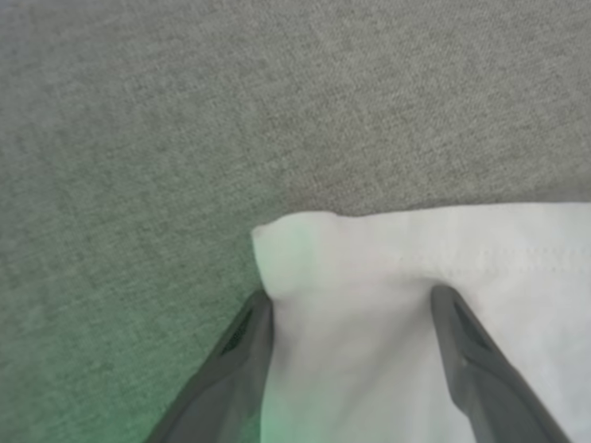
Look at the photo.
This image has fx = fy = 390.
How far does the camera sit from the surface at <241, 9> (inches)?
I'd say 4.2 inches.
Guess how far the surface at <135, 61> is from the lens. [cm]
It's roughly 10.6 centimetres from the lens.
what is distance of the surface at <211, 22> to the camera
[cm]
Its depth is about 10.7 centimetres.
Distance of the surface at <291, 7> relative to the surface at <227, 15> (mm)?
16 millimetres
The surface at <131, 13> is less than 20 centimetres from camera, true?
Yes
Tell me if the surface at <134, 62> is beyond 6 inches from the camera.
No
